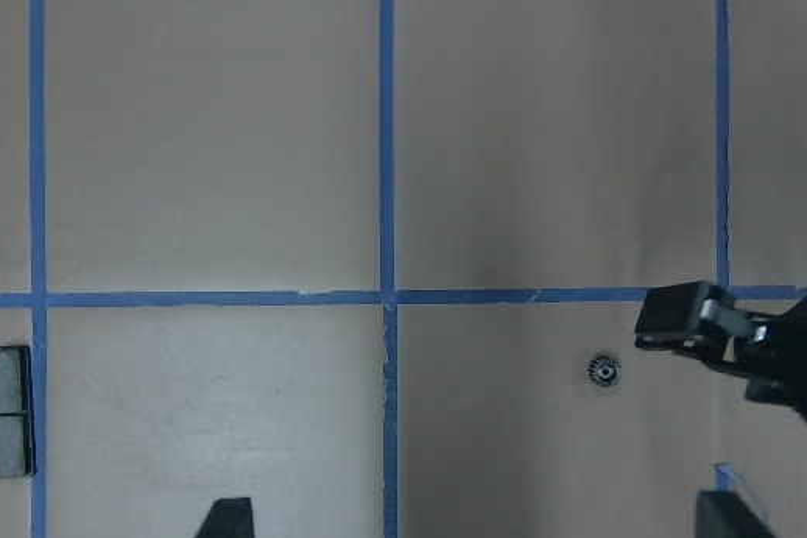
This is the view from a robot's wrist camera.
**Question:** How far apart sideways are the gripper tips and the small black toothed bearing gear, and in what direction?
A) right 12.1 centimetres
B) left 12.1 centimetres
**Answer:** A)

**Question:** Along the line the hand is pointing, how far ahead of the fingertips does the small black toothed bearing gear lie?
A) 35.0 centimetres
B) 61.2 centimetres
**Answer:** A)

